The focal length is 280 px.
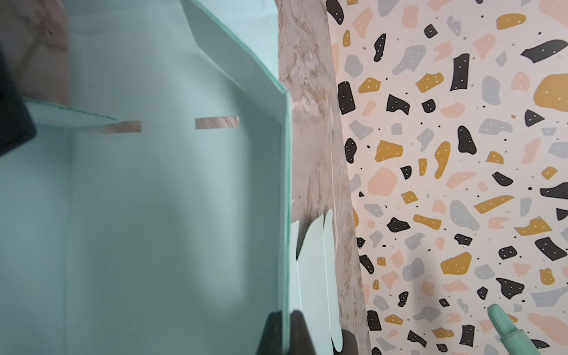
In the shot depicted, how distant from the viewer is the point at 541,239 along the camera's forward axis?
480 mm

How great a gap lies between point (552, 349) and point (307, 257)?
1.813 ft

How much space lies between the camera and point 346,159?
1.898 feet

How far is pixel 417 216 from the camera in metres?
0.56

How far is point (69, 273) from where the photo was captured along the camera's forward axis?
12.6cm

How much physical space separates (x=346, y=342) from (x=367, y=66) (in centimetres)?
44.8

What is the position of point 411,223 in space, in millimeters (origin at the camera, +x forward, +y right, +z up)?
(565, 260, -87)

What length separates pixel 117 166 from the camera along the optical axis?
0.405 ft

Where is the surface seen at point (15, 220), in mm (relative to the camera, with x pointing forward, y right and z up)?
(109, -104, -16)

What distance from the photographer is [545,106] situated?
419 millimetres

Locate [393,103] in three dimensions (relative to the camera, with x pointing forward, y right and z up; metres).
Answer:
(0.508, 0.202, 0.128)

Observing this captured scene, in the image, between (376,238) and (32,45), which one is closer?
(32,45)

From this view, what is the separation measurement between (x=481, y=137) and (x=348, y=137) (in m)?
0.23

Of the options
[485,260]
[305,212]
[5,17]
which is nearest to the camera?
[5,17]

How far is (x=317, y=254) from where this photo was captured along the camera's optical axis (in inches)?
15.17

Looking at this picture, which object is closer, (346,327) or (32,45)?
(32,45)

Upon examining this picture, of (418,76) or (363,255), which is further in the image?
(363,255)

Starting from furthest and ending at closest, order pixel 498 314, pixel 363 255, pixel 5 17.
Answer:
pixel 363 255 → pixel 498 314 → pixel 5 17

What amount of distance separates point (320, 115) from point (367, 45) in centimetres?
17.7

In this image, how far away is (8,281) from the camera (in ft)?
0.35

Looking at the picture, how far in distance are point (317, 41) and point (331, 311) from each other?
1.273 feet

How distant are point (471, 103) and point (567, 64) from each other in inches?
4.80

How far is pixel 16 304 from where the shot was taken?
4.33 inches
